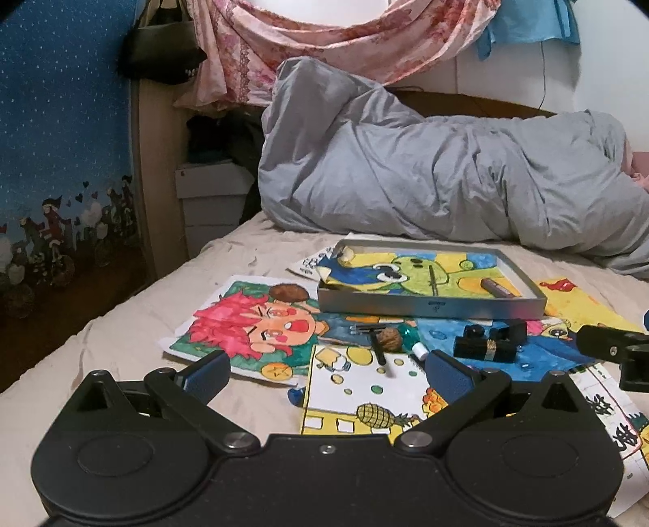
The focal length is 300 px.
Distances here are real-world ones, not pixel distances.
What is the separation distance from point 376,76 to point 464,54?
1.747 feet

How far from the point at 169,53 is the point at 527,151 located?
4.070 ft

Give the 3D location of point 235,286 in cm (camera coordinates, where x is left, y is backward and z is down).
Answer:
(15.7, -50.3, 1.1)

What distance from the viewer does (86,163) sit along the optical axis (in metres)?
0.67

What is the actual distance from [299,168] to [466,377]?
831 mm

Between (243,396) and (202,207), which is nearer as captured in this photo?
(243,396)

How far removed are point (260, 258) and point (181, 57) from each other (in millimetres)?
854

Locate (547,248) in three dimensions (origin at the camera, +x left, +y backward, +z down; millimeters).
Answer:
(-567, -631, -80)

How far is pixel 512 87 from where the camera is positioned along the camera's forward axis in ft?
3.58

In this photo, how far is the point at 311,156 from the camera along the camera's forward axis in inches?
33.88

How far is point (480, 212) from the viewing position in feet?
2.25

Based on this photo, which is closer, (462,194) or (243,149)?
(462,194)

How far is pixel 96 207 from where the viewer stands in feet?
2.46

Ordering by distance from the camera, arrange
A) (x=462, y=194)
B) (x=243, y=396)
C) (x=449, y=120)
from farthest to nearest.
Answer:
(x=449, y=120) → (x=462, y=194) → (x=243, y=396)

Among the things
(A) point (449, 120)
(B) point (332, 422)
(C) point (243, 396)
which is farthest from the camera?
(A) point (449, 120)

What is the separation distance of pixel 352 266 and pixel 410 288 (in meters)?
0.14

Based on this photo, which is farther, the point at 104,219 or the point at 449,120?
the point at 449,120

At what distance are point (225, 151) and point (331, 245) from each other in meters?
0.69

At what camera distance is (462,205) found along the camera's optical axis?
69.5 centimetres

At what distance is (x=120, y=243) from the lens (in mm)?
897

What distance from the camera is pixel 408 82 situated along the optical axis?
1.21 m

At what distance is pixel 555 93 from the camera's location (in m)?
1.02

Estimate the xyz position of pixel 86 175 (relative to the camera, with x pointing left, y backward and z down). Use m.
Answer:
(0.752, -0.678, -0.325)
